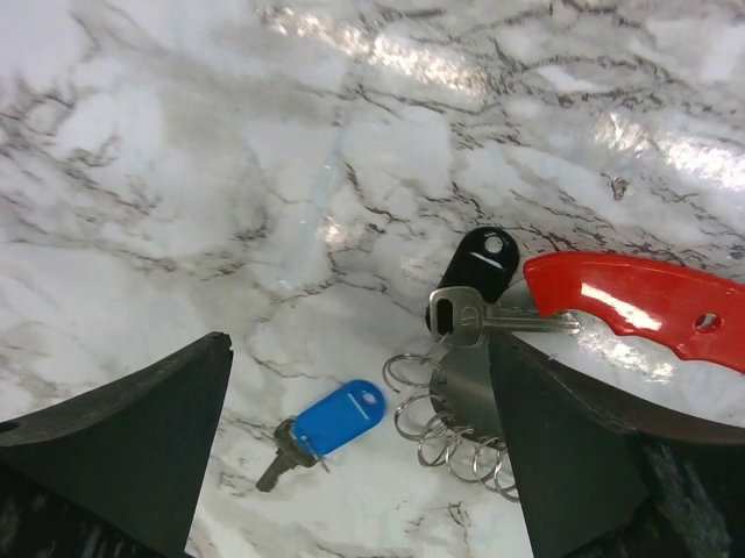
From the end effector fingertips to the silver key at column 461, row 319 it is 4cm.
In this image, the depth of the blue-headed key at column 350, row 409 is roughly 20cm.
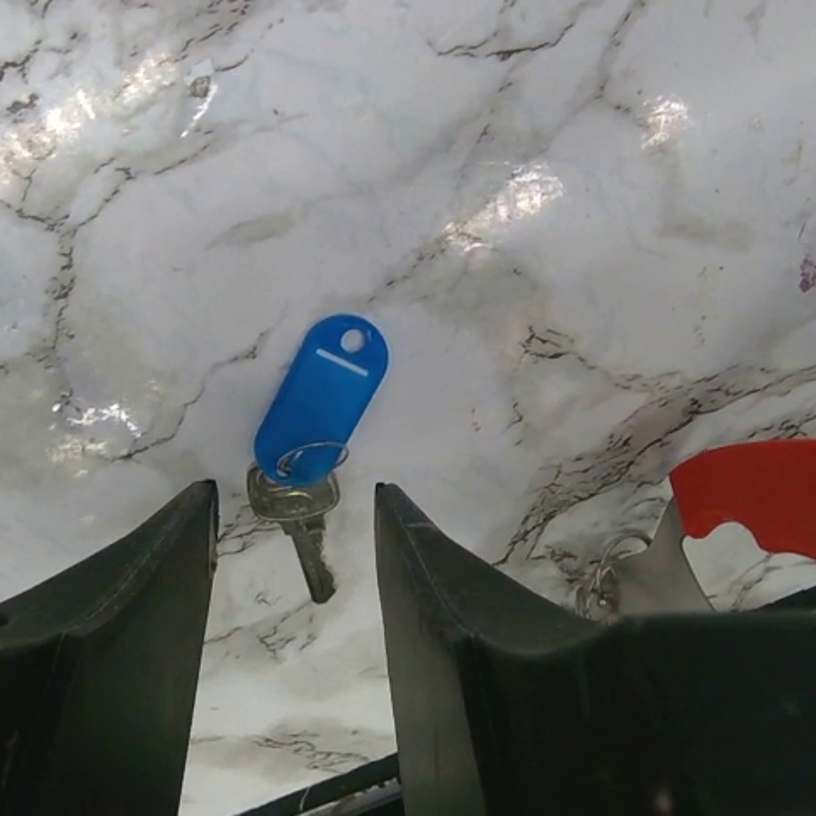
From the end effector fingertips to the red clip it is 11cm.
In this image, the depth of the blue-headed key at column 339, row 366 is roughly 17cm.
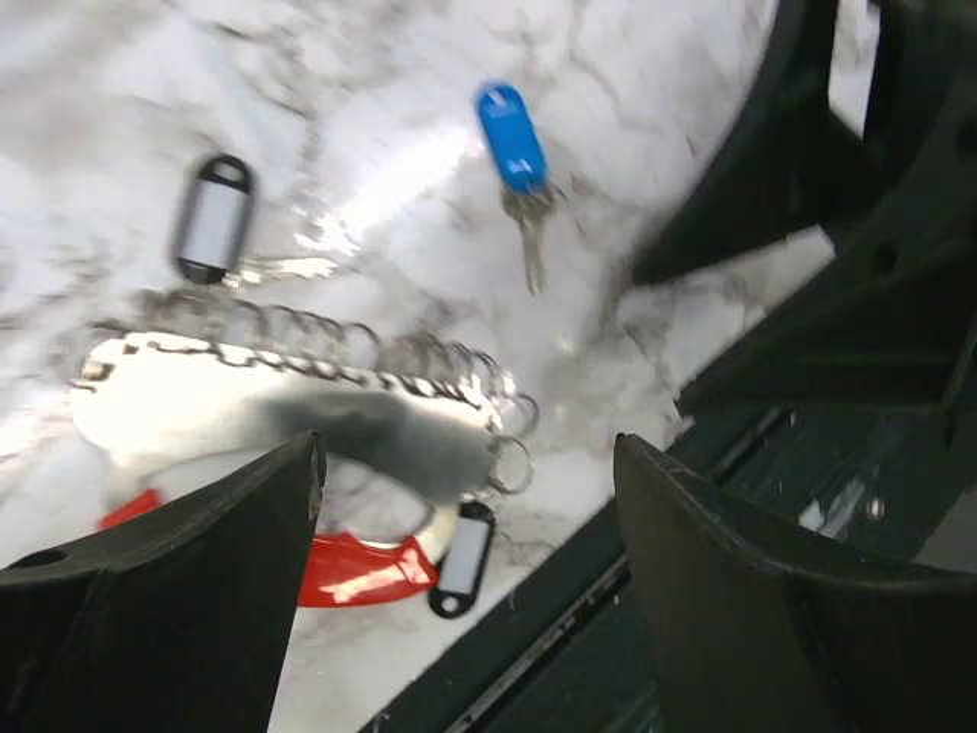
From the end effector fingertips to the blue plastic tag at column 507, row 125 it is 16cm.
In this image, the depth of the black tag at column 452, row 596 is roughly 24cm.
